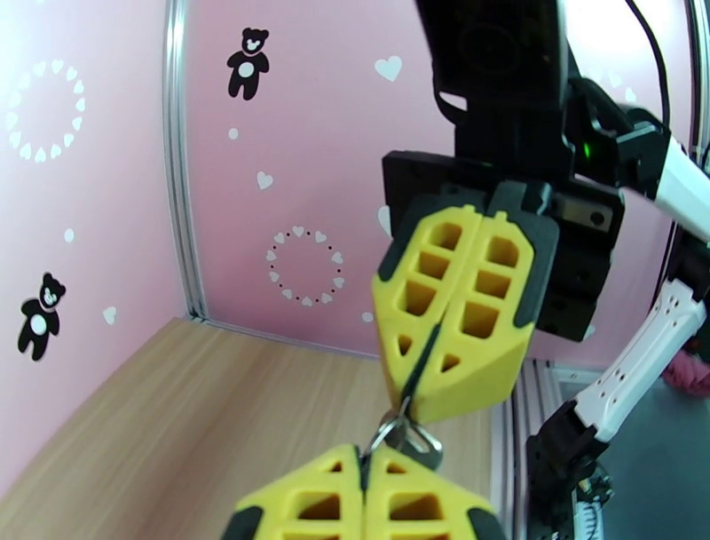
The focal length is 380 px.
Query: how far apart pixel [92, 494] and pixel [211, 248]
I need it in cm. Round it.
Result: Roughly 59 centimeters.
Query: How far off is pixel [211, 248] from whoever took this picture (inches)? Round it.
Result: The camera is 31 inches from pixel [211, 248].
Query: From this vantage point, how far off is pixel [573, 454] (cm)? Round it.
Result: The depth is 33 centimeters.
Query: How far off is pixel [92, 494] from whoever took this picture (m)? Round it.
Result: Estimated at 0.35 meters.
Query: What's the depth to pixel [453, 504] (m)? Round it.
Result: Depth: 0.06 meters.
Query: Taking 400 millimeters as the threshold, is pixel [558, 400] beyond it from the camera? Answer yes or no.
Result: yes
